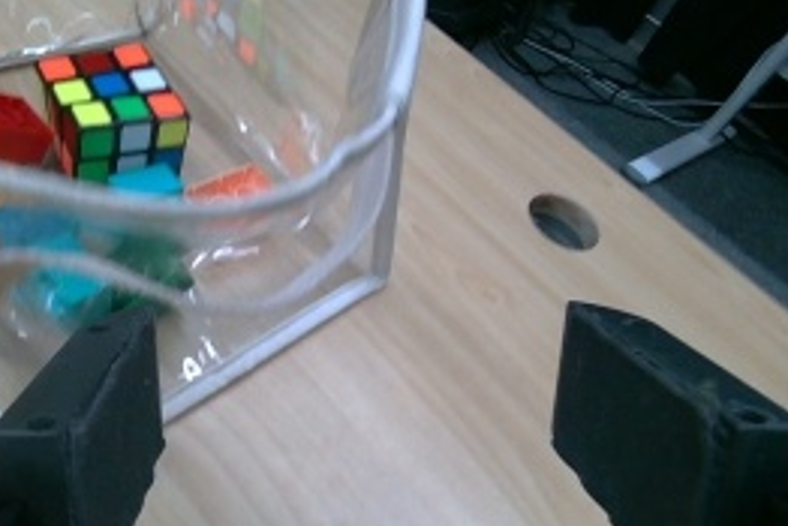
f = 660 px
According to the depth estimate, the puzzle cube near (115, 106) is 0.302 metres from the camera.
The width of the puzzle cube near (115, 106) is 0.058 metres.
